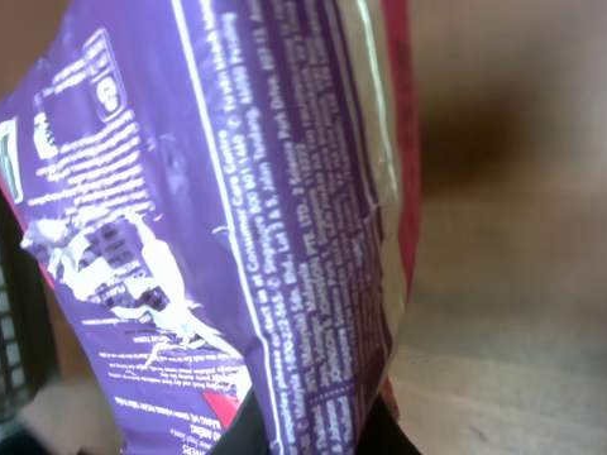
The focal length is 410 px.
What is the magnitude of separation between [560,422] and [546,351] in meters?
0.031

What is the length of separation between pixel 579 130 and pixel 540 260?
5.4 cm

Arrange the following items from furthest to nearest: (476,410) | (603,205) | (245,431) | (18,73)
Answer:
(18,73) > (476,410) > (603,205) > (245,431)

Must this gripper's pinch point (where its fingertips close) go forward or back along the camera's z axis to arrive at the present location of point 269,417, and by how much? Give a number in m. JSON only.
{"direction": "back", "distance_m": 0.032}

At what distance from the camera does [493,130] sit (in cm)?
17.3

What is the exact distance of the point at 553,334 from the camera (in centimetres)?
16.9

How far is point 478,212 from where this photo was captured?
0.598 ft

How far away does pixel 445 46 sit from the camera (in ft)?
0.594

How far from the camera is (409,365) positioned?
218 mm

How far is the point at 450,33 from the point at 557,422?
176mm

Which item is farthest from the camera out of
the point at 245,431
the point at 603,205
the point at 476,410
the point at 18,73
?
the point at 18,73

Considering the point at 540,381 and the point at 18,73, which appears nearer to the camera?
the point at 540,381

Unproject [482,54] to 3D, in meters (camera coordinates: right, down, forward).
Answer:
(0.076, -0.074, 0.172)

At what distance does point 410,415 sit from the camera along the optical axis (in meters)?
0.221

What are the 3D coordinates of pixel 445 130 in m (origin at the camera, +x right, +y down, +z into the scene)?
(0.066, -0.045, 0.187)

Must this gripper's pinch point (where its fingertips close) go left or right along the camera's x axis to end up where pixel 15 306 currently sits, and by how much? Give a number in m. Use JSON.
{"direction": "left", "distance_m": 0.406}

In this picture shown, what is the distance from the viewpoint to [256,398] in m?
0.068

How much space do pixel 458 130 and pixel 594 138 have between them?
0.053 meters

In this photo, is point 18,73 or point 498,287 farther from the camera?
point 18,73

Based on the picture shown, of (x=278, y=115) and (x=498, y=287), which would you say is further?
(x=498, y=287)

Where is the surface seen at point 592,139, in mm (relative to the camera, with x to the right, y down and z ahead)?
(109, -33, 151)

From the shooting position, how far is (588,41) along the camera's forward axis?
147mm

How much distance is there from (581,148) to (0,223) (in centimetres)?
68.1

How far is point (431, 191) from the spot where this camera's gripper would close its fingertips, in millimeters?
128

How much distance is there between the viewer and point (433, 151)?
0.630ft

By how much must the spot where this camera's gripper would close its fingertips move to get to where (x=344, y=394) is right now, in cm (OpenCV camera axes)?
(0.4, -0.8, -3.0)
